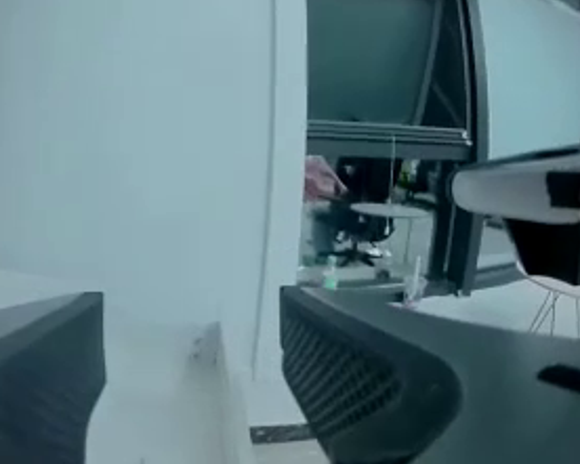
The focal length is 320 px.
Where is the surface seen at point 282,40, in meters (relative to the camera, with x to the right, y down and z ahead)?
(0.003, -0.533, 0.797)

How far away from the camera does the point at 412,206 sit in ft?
5.47

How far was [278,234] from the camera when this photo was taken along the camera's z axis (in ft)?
3.04

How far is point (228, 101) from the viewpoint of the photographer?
0.80 metres

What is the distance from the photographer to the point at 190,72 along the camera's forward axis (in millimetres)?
750

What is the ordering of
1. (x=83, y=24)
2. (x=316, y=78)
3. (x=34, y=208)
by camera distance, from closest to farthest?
1. (x=83, y=24)
2. (x=34, y=208)
3. (x=316, y=78)

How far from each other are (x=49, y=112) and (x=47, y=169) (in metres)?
0.17

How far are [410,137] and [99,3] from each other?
1.27m

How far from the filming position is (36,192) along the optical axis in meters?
0.71

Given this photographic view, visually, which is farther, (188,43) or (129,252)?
(129,252)

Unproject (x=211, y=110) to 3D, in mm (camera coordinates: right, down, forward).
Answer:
(-205, -327, 793)

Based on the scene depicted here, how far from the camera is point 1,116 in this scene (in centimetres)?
61.6

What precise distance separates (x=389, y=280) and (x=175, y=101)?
1263mm

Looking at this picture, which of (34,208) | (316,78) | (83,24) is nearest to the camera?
(83,24)

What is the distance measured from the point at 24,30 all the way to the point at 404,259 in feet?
6.34

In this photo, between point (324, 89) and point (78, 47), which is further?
point (324, 89)

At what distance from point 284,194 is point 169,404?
59.9 cm

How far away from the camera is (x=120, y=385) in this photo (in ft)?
1.59

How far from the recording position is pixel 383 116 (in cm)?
153.8

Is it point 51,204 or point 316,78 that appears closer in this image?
point 51,204

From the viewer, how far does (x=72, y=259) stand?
0.79m

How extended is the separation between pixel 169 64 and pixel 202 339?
690 millimetres

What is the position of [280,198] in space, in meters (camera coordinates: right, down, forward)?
(-0.025, -0.093, 0.901)
